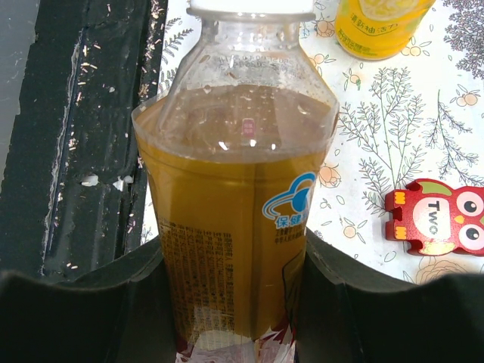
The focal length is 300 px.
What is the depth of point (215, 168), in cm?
6.7
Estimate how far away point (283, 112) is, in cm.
6.9
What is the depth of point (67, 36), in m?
0.304
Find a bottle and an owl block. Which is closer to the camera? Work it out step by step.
Bottle: pixel (234, 144), depth ≈ 6.6 cm
Owl block: pixel (439, 218), depth ≈ 20.6 cm
Depths: 6.6 < 20.6
Closer: bottle
